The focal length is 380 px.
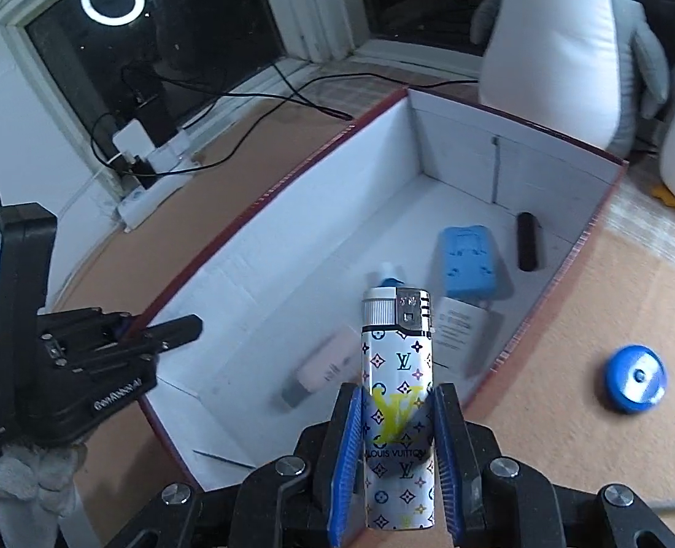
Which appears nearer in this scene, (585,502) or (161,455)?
(585,502)

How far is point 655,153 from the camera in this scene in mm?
308

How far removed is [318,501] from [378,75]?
55.9 cm

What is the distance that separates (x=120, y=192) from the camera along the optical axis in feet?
1.62

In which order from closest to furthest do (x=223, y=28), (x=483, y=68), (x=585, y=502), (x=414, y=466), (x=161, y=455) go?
1. (x=585, y=502)
2. (x=414, y=466)
3. (x=161, y=455)
4. (x=483, y=68)
5. (x=223, y=28)

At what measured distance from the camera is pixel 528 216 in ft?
0.94

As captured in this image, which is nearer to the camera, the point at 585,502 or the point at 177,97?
the point at 585,502

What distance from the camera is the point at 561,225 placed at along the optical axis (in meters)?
0.27

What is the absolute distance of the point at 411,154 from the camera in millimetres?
343

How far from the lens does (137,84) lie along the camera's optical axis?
0.42 m

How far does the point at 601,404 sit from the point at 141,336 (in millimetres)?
305

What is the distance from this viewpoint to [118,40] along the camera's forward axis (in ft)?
1.32

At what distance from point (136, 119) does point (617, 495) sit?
1.887ft

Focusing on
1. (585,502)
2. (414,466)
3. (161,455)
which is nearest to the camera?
(585,502)

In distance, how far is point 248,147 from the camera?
494 millimetres

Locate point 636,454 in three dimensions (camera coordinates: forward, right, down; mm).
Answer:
(172, 195, 120)

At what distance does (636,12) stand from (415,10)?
49.1 centimetres

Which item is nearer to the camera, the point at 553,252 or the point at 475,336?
the point at 475,336

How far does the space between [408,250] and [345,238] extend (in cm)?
5.9

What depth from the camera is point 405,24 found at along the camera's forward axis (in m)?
0.55

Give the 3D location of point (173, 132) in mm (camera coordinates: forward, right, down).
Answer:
(476, -236, -200)

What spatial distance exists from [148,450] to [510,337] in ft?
1.03

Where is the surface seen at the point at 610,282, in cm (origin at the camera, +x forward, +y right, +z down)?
(24.7, 21.8, 0.4)
